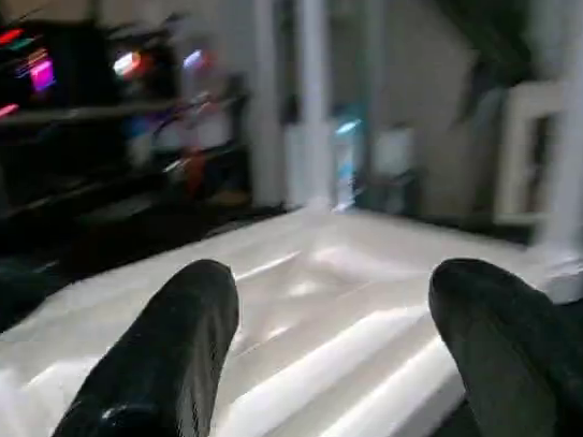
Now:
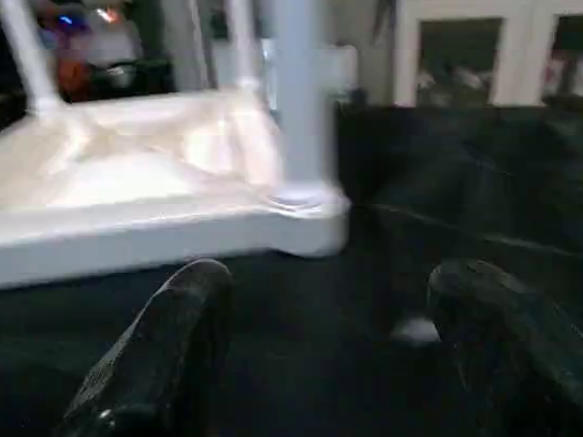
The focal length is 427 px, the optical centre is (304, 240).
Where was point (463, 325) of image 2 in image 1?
on the gripper
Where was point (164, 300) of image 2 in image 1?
on the gripper
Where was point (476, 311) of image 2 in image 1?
on the gripper
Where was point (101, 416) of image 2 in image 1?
on the gripper
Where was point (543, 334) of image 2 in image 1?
on the gripper
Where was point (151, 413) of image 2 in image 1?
on the gripper
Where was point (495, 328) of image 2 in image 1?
on the gripper
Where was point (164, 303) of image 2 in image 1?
on the gripper
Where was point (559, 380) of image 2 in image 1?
on the gripper
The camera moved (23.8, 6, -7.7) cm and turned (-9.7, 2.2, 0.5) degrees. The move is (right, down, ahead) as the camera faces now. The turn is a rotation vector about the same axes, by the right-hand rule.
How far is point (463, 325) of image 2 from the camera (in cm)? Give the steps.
Same point in image 1: it moves with the camera, so can't triangulate
Depth by eye ~ 8.7 cm
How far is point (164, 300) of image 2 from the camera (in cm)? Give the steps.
Same point in image 1: it moves with the camera, so can't triangulate
Depth by eye ~ 7.6 cm
